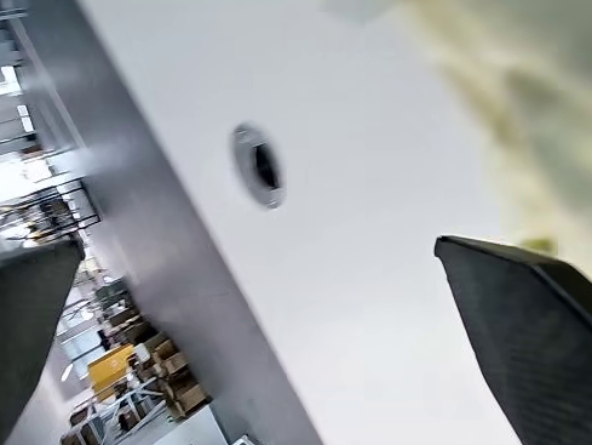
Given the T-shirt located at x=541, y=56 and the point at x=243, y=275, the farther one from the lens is the point at x=243, y=275.
